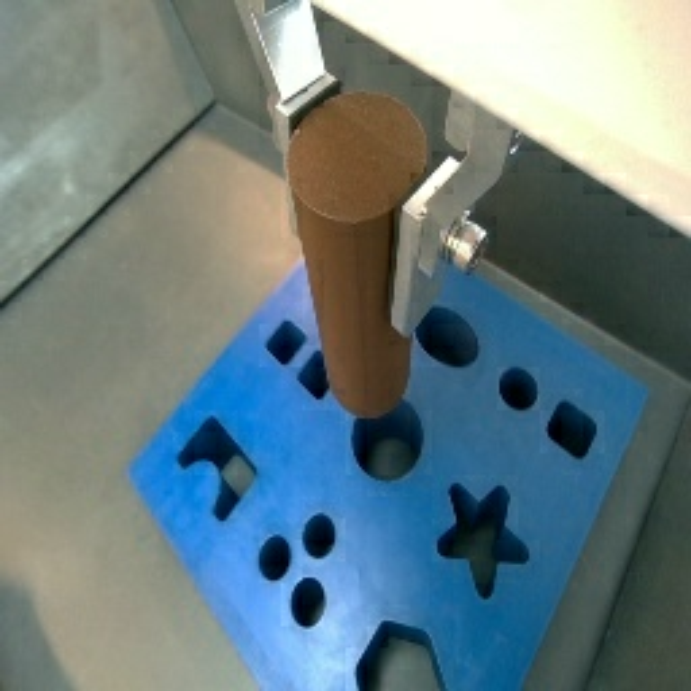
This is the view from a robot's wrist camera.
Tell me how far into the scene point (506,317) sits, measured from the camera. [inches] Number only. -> 11.0
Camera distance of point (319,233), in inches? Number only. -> 4.7
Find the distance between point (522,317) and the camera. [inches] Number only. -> 10.9
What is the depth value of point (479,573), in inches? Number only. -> 9.9
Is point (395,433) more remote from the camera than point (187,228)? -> No
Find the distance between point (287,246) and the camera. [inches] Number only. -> 16.1
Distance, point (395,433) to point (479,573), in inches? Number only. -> 3.3
